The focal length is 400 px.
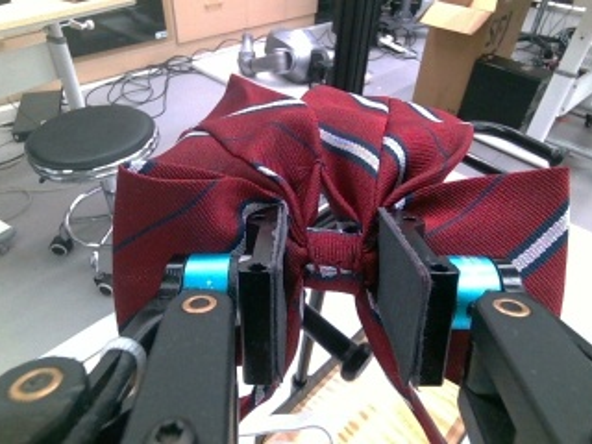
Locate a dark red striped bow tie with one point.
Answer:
(335,185)

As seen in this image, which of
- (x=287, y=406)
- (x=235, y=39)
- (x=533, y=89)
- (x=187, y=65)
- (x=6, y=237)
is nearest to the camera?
(x=287, y=406)

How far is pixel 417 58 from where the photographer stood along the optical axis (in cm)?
286.7

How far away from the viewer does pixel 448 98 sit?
6.665 ft

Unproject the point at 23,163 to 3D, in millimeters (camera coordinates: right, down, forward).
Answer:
(-1120, -239, 1616)

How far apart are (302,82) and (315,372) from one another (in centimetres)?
213.8

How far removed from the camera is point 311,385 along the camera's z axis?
0.931 ft

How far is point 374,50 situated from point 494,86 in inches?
52.17

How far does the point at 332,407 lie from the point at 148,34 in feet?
8.432

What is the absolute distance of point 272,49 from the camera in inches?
85.87

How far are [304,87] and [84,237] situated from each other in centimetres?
144.0

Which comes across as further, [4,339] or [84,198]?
[84,198]

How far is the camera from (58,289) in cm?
115.6

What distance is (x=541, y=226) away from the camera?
96 mm

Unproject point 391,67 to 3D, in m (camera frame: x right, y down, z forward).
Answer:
(0.645, -1.048, 2.712)

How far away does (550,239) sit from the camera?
0.316 feet

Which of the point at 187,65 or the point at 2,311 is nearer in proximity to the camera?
the point at 2,311

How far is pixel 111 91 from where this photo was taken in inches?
85.76
